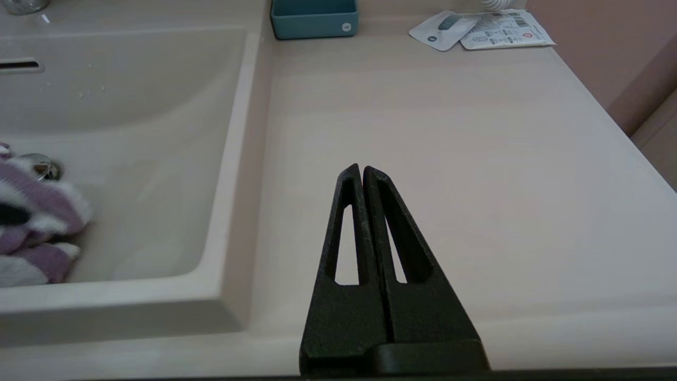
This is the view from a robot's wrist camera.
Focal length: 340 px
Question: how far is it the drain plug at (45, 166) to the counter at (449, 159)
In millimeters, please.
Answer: It comes to 473 mm.

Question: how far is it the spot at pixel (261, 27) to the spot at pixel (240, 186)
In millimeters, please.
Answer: It comes to 228 mm.

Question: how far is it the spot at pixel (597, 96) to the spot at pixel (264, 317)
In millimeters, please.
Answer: It comes to 770 mm.

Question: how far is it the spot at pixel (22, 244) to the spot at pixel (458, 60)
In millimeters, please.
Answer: It comes to 497 mm.

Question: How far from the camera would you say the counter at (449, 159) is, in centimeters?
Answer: Depth: 33.5 cm.

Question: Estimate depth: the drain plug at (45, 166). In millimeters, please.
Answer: Depth: 408 mm.

